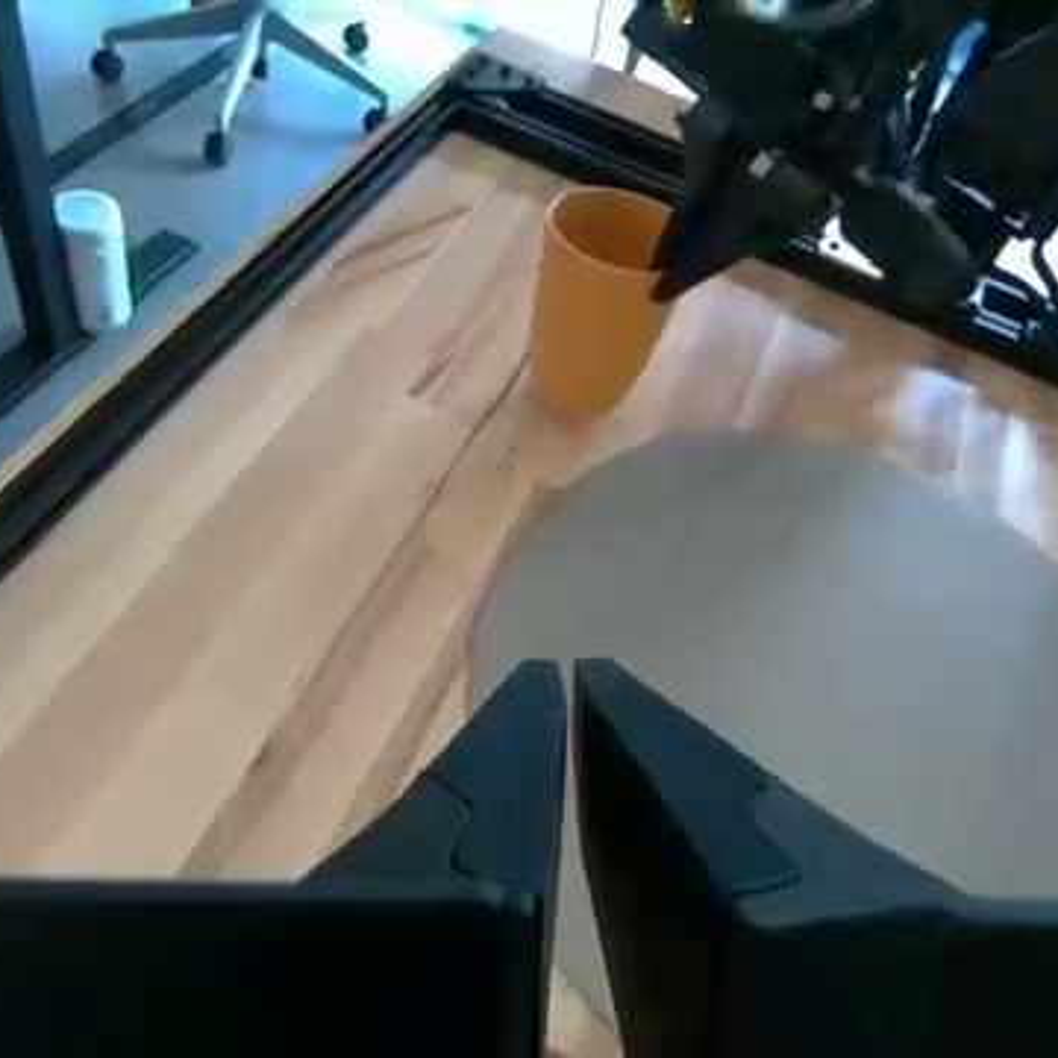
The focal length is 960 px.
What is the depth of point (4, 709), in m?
0.383
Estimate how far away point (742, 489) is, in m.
0.534
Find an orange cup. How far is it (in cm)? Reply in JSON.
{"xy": [601, 321], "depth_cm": 48.1}
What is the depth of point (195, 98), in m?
2.154
